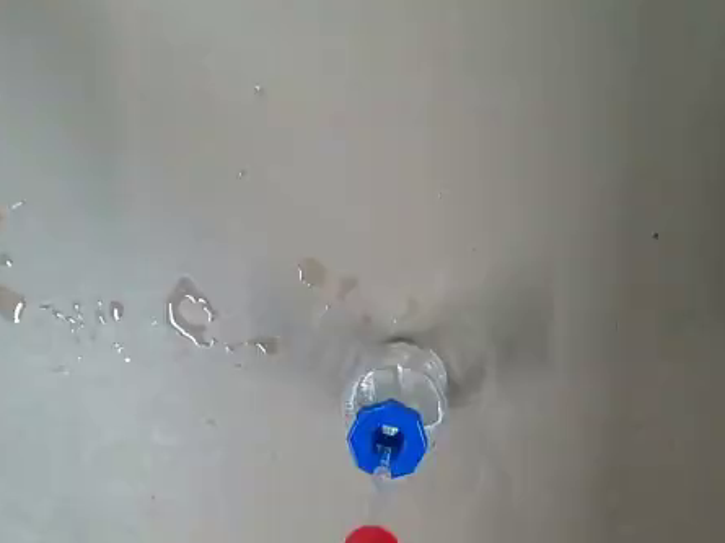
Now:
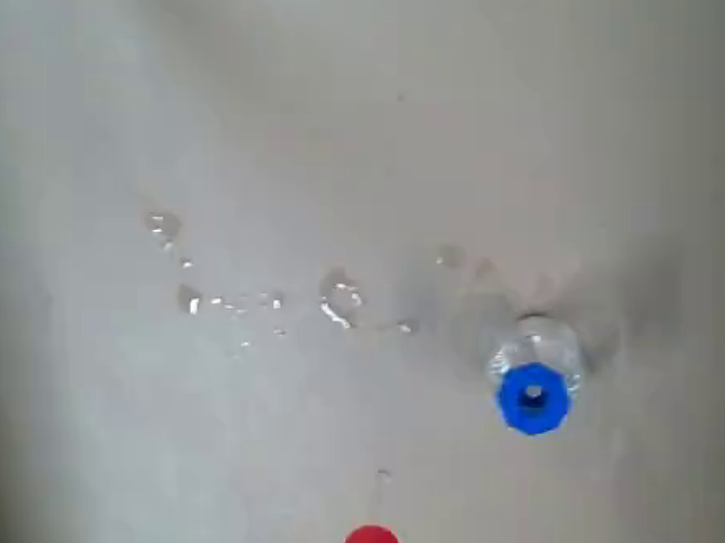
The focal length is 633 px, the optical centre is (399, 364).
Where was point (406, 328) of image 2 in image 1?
[261, 347]
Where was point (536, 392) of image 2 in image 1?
[392, 431]
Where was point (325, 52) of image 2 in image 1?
[172, 33]
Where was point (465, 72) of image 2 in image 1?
[330, 71]
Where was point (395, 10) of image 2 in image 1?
out of view
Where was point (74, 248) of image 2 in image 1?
out of view
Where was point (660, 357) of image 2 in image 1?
[527, 387]
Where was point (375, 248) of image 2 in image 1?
[228, 258]
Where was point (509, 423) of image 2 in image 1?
[360, 466]
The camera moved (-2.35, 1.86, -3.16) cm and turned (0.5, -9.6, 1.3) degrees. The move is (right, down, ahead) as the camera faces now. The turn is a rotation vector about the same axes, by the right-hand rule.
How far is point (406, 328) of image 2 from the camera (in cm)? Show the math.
In image 1: (261, 347)
Lens distortion: small
Without the rotation = (261, 347) rotated by (-0.5, 9.6, -1.3) degrees = (369, 355)
Parallax in x = 369 − 406 = -37 px
Pixels from centre = 369 − 399 = -30 px
Depth = (focal length × move right − pixels from centre × move ahead) ÷ parallax = (633 × (-2.35) − (-30) × (-3.16)) ÷ (-37) = (-1487.55 − 94.8) ÷ (-37) = -1582.35 ÷ (-37) = 42.8 cm
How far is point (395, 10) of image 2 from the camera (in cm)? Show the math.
In image 1: out of view, so can't triangulate
Depth ≈ 38.7 cm
